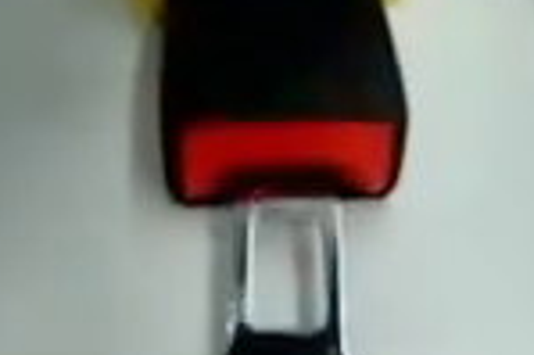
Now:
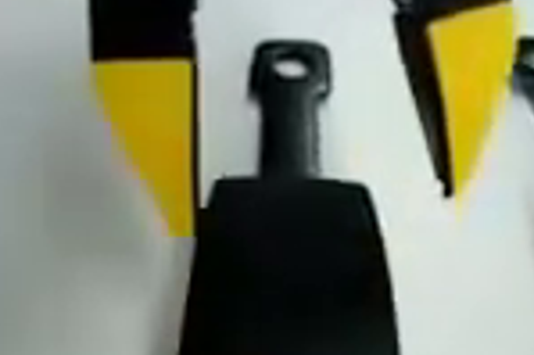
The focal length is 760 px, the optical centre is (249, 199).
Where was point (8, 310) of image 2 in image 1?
out of view
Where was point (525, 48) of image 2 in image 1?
out of view
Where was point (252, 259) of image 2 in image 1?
out of view
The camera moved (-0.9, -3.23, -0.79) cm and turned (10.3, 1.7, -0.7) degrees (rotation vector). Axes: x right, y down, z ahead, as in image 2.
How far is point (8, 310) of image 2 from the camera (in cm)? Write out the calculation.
Match in image 1: out of view, so can't triangulate
Depth by eye ≈ 20.1 cm
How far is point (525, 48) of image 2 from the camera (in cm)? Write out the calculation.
Match in image 1: out of view, so can't triangulate
Depth by eye ≈ 27.2 cm
